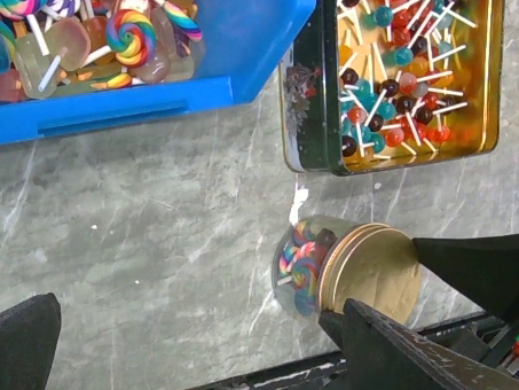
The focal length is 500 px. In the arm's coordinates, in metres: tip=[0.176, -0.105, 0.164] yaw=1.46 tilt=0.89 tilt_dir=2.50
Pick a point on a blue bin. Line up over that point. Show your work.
Blue bin: at (254, 5)
Where the gripper would land: (64, 242)
Error right in the image ~ 0.068 m
Error up in the image ~ 0.116 m
Image right, in the arm's axes = (cos(yaw), sin(yaw)) = (cos(1.46), sin(1.46)) = (0.111, 0.994)
Image up, in the arm's axes = (-sin(yaw), cos(yaw)) = (-0.994, 0.111)
Move = error right * image right + error up * image up = 0.068 * (0.111, 0.994) + 0.116 * (-0.994, 0.111) = (-0.108, 0.080) m
Target = tip + move = (0.176, -0.105) + (-0.108, 0.080) = (0.068, -0.025) m
Length of the move = sqrt((-0.108)**2 + 0.080**2) = 0.134 m
Lined up to begin with (within 0.02 m)? 0.134 >= 0.02, so no
